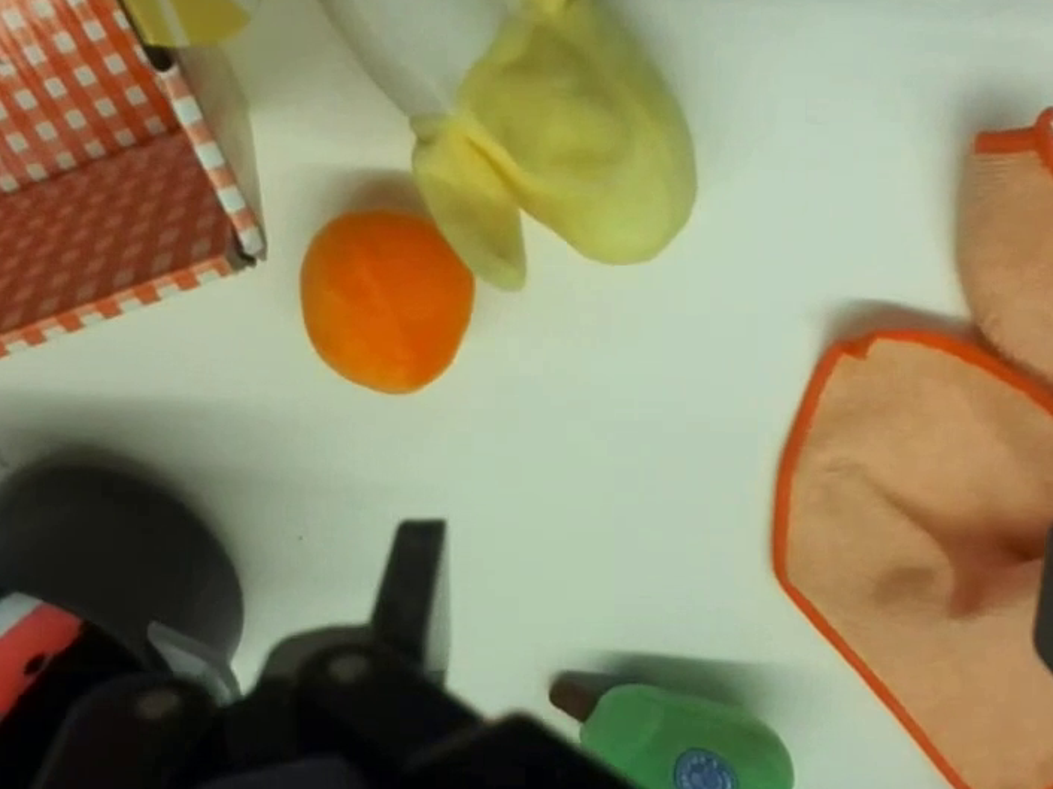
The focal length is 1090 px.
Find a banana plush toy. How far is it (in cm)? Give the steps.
Position in the image: (515, 72)
Edges: (409, 116), (617, 23)
Span in the image = √((617 − 409)² + (116 − 23)²) = 228 px
True span ≈ 6.1 cm
Distance = focal length × true span / span in the image = 1090 × 6.1 / 228 = 29.2 cm
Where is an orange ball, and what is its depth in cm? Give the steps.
Position in the image: (382, 273)
Edges: (356, 382), (411, 215)
Span in the image = √((411 − 356)² + (382 − 215)²) = 176 px
True span ≈ 5.3 cm
Distance = focal length × true span / span in the image = 1090 × 5.3 / 176 = 32.8 cm
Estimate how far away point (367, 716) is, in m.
0.108
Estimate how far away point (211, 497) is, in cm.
40.7
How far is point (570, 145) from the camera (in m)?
0.273
